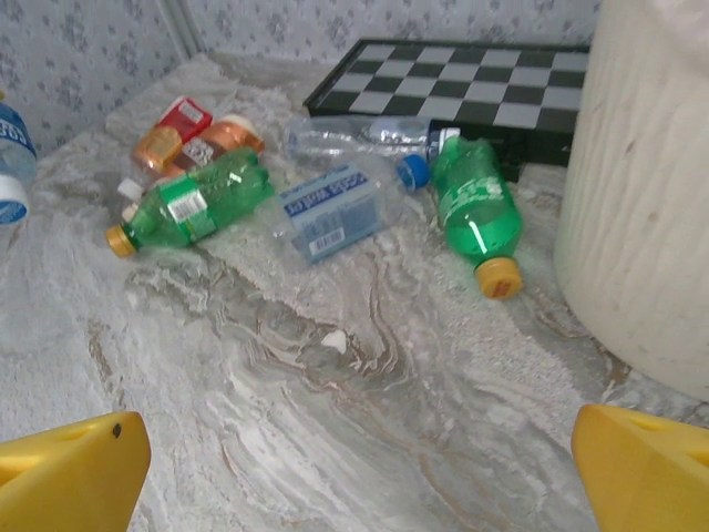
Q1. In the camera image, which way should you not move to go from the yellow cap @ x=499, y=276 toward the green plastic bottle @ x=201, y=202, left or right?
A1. Right

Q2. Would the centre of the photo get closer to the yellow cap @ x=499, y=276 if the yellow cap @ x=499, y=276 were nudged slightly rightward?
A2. No

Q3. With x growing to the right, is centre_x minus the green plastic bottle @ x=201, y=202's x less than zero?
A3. No

